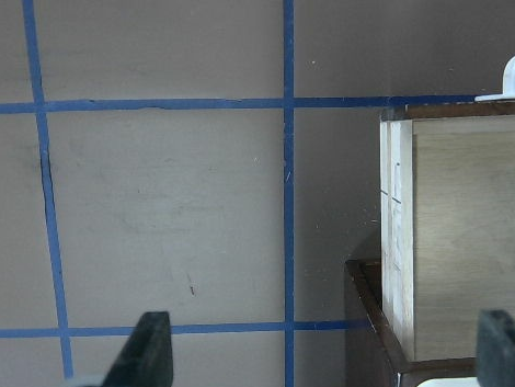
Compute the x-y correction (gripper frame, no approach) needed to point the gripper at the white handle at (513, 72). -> right: 13.9 cm, up: 7.8 cm
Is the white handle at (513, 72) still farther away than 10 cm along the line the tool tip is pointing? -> yes
